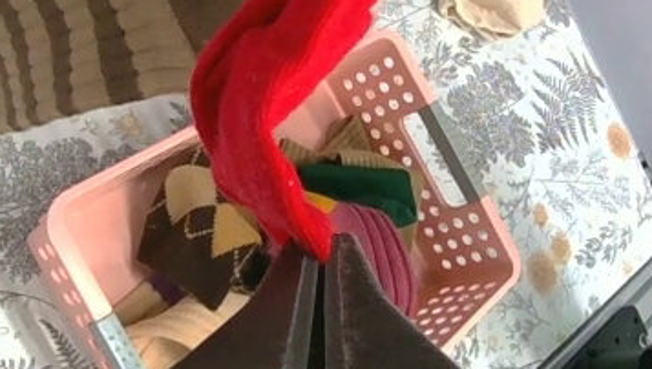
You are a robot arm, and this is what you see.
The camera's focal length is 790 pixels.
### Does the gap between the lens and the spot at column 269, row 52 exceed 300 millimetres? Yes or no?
no

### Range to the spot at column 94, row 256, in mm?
485 millimetres

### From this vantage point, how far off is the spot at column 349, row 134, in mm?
611 millimetres

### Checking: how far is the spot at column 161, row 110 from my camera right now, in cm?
53.9 centimetres

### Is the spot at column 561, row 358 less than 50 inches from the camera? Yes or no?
yes

